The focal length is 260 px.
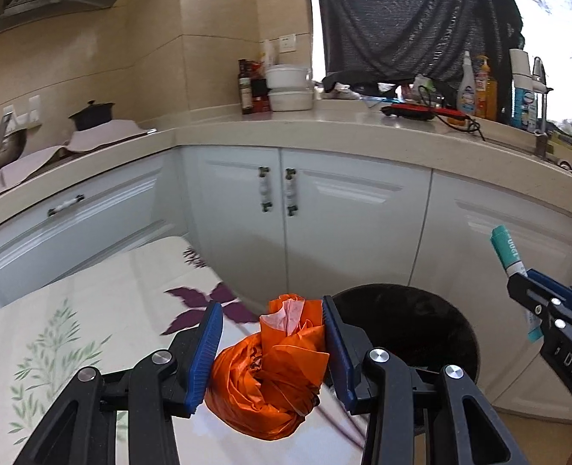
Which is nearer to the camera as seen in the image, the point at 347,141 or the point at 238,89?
the point at 347,141

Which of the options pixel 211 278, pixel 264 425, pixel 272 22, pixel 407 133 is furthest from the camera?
pixel 272 22

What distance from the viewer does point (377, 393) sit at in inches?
2.51

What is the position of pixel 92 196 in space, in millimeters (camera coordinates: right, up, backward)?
(-529, 104, -573)

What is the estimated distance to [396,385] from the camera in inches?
2.42

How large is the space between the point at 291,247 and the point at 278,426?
0.64 meters

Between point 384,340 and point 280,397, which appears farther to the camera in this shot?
point 384,340

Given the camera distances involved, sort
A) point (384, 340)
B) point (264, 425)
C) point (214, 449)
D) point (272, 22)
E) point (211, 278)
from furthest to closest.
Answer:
point (272, 22)
point (384, 340)
point (211, 278)
point (214, 449)
point (264, 425)

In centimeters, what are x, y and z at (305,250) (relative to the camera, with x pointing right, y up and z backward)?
(5.0, -4.6, -68.4)

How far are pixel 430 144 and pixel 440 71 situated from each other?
0.70 m

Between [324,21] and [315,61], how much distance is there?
221 mm

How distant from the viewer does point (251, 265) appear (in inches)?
33.34

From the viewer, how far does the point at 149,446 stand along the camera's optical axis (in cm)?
3.8

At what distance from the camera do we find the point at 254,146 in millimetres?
613

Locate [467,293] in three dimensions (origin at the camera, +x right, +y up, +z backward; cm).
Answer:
(39.9, -12.9, -46.3)

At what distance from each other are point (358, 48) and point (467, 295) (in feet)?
3.25

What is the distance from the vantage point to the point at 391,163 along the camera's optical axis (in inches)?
18.15

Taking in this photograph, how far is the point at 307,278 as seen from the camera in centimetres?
72.6

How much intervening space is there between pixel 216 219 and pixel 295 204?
0.33 metres

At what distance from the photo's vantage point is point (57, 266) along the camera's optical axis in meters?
0.51

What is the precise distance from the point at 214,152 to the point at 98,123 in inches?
19.57

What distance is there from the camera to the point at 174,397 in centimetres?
5.9
